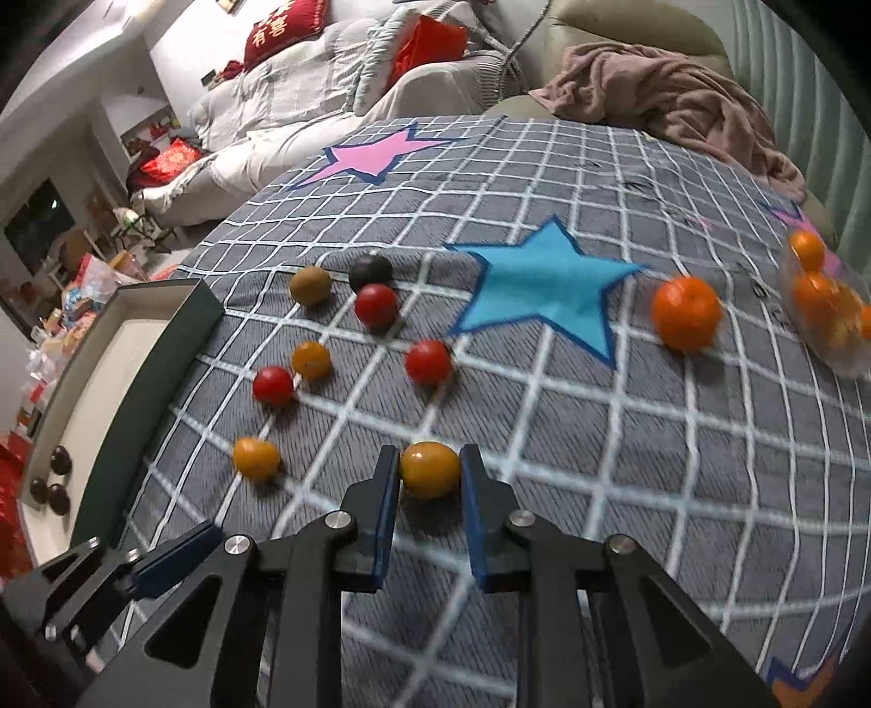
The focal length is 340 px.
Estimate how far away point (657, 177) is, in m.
0.23
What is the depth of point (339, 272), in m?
0.21
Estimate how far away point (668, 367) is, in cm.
13.4
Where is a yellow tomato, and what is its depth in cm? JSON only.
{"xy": [429, 469], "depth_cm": 10.9}
